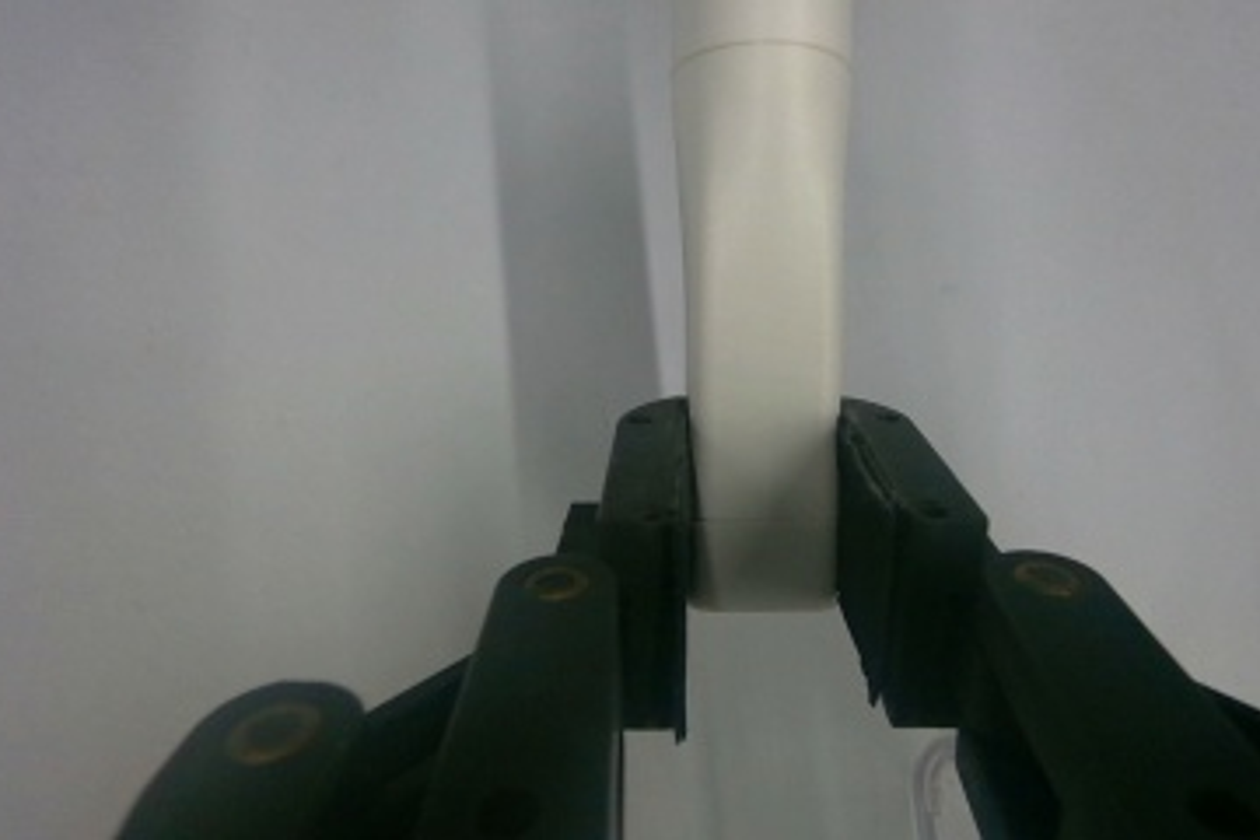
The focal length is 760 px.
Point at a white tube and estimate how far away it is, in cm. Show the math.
Location: (761, 47)
Edge pixels: (687, 304), (838, 304)
Apparent size = 838 - 687 = 151 px
Physical size ~ 1.8 cm
Distance from the camera = focal length * physical size / apparent size = 760 * 1.8 / 151 = 9.1 cm
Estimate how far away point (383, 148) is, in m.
0.131
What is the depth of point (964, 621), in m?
0.077
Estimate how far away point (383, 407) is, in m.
0.126
